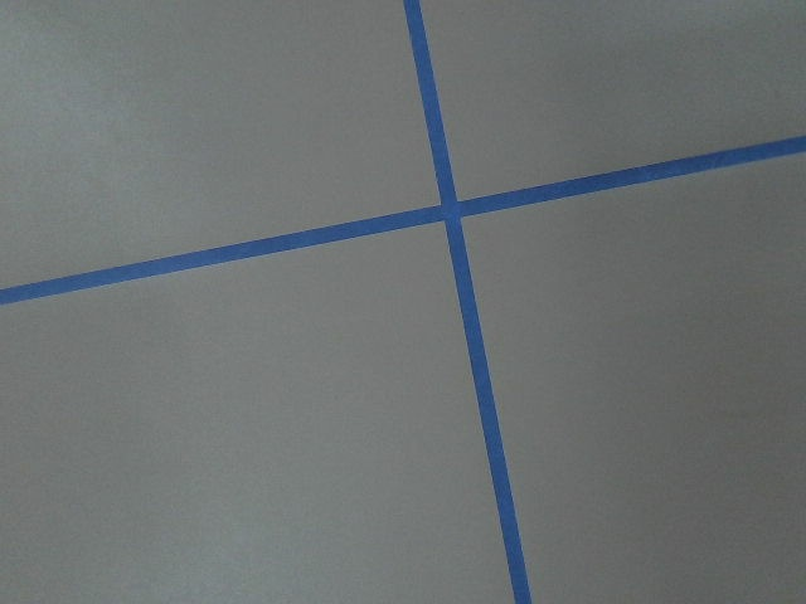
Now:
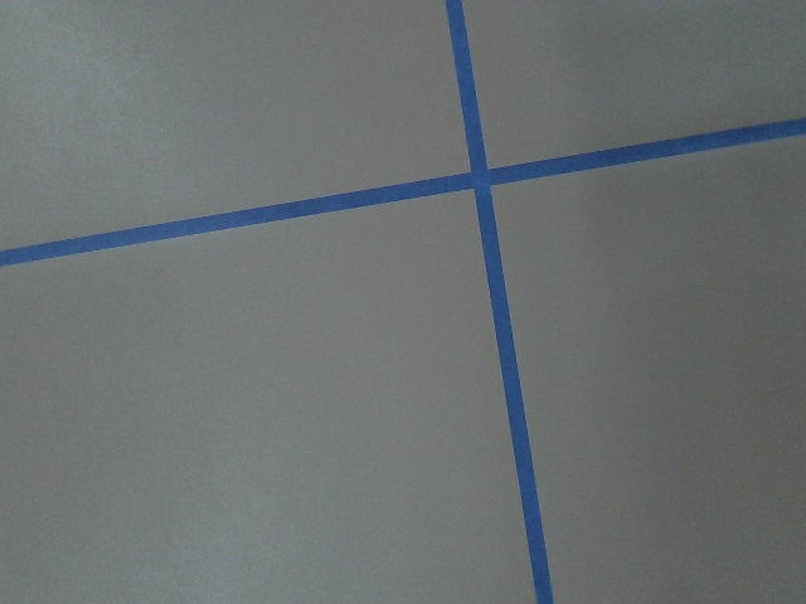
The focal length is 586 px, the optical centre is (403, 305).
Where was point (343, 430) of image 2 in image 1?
[323, 462]
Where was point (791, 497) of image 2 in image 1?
[763, 513]
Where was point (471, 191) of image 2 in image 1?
[442, 223]
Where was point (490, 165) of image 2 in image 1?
[459, 197]
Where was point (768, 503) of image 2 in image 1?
[741, 520]
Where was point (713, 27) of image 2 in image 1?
[672, 57]
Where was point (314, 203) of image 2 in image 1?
[288, 238]
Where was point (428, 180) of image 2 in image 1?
[400, 213]
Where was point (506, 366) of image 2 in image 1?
[482, 394]
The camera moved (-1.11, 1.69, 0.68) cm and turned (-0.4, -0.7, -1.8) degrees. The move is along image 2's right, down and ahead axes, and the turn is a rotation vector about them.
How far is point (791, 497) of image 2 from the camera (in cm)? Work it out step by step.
In image 1: (763, 513)
Lens distortion: small
Without the rotation = (763, 513) rotated by (0.4, 0.7, 1.8) degrees = (765, 521)
Parallax in x = 765 - 791 = -26 px
Pixels from centre = 765 - 403 = 362 px
Depth = (focal length · move right - pixels from centre · move ahead) / parallax = (586 · (-1.11) - 362 · 0.68) / (-26) = (-650.46 - 246.16) / (-26) = -896.62 / (-26) = 34.5 cm
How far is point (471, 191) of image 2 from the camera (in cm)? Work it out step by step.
In image 1: (442, 223)
Lens distortion: small
Without the rotation = (442, 223) rotated by (0.4, 0.7, 1.8) degrees = (452, 220)
Parallax in y = 220 - 191 = 29 px
Pixels from centre = 220 - 305 = -85 px
Depth = (focal length · move down - pixels from centre · move ahead) / parallax = (586 · 1.69 - (-85) · 0.68) / 29 = (990.34 - (-57.8)) / 29 = 1048.14 / 29 = 36.1 cm
